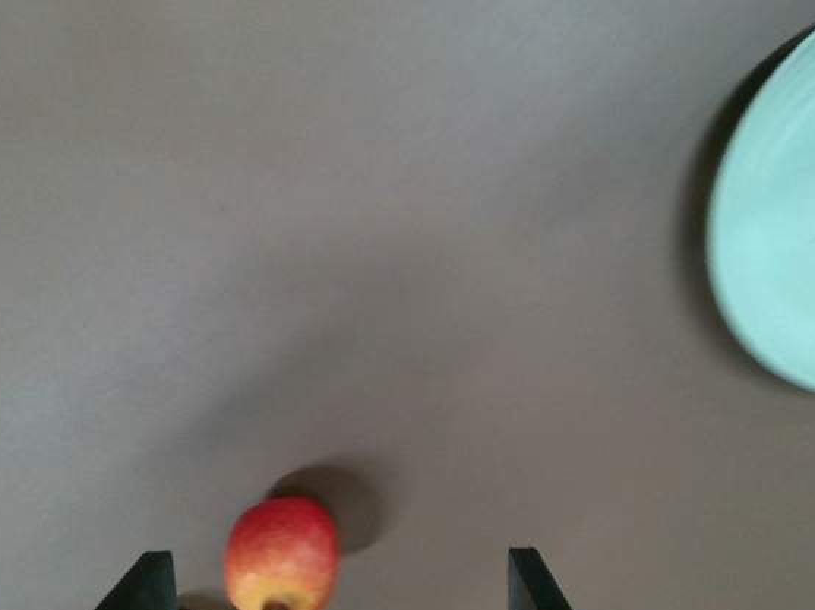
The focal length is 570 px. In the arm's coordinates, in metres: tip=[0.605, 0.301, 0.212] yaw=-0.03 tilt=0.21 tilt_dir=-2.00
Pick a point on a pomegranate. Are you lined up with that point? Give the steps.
Pomegranate: at (284, 560)
Spot straight below the gripper: (385, 346)
Offset right in the image ≈ -0.062 m
Offset up in the image ≈ -0.126 m
Image right, in the arm's axes = (cos(yaw), sin(yaw)) = (cos(-0.03), sin(-0.03)) = (1.000, -0.030)
Image up, in the arm's axes = (-sin(yaw), cos(yaw)) = (0.030, 1.000)
Move = offset right × image right + offset up × image up = -0.062 × (1.000, -0.030) + (-0.126) × (0.030, 1.000) = (-0.066, -0.124) m
New position = tip + move = (0.605, 0.301) + (-0.066, -0.124) = (0.539, 0.177) m
Length of the move = √((-0.066)² + (-0.124)²) = 0.140 m
Lined up (within 0.02 m)? 0.140 ≥ 0.02, so no
